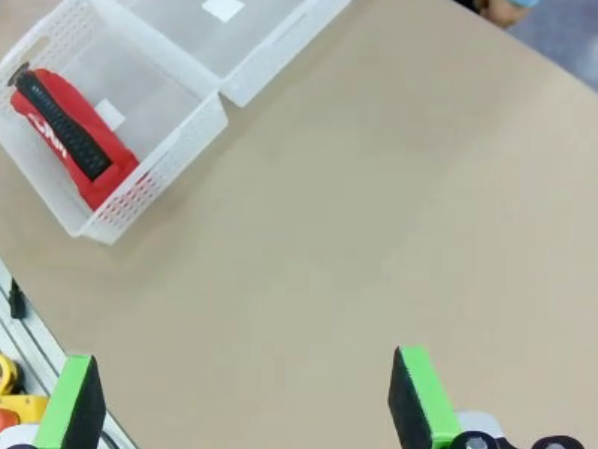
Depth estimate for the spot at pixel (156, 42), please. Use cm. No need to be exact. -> 58 cm, roughly.
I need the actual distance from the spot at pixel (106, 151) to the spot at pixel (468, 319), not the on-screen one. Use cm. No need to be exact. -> approx 40 cm
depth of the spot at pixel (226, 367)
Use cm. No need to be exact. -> It's roughly 51 cm from the lens.
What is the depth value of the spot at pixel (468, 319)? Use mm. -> The depth is 484 mm.
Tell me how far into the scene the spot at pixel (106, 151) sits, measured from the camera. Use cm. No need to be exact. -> About 55 cm from the camera.
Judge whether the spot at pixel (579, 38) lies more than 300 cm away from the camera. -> No
